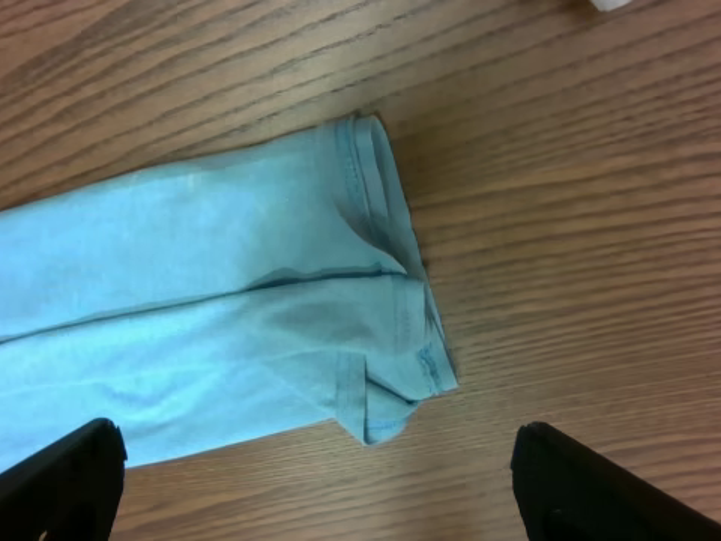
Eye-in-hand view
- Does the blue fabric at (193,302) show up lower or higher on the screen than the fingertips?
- The blue fabric at (193,302) is higher in the shot.
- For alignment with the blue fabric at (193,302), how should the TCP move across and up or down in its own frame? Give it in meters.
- It's 0.070 m left and 0.058 m down in the gripper's frame.
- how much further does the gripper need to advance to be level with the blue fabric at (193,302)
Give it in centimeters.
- About 16.5 cm.
